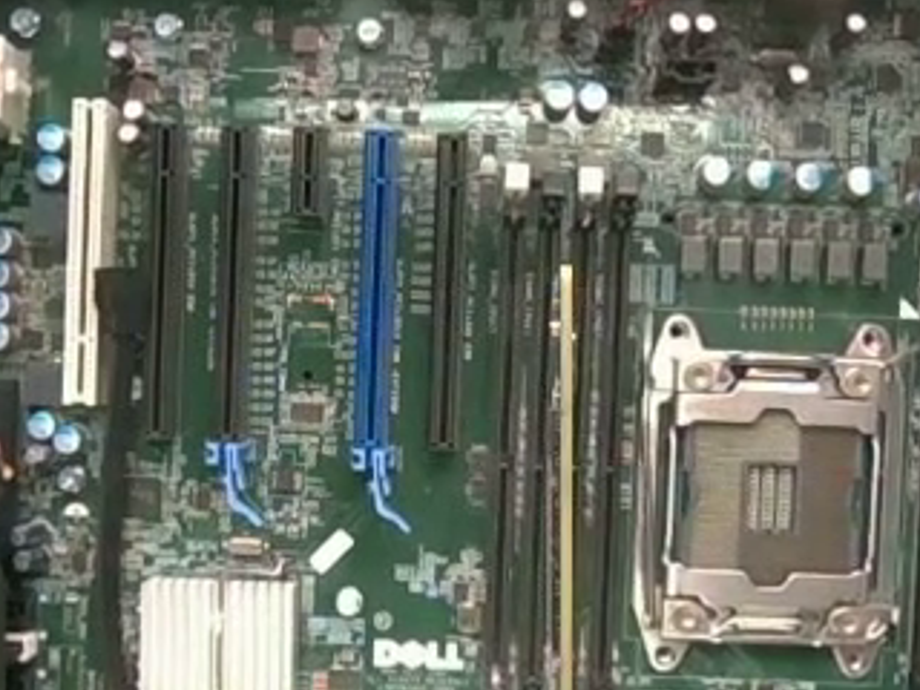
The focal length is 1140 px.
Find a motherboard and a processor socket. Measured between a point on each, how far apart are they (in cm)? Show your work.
Motherboard: at (536, 265), depth ≈ 32.9 cm
Processor socket: at (766, 481), depth ≈ 33.0 cm
Difference across the image ≈ 9.2 cm
Depth difference = 33.0 - 32.9 = 0.1 cm
Straight-line distance = sqrt(difference across the image^2 + depth difference^2) = sqrt(9.2^2 + 0.1^2) = 9.2 cm
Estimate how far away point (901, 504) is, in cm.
33.3
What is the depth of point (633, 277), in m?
0.33
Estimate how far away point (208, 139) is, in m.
0.33
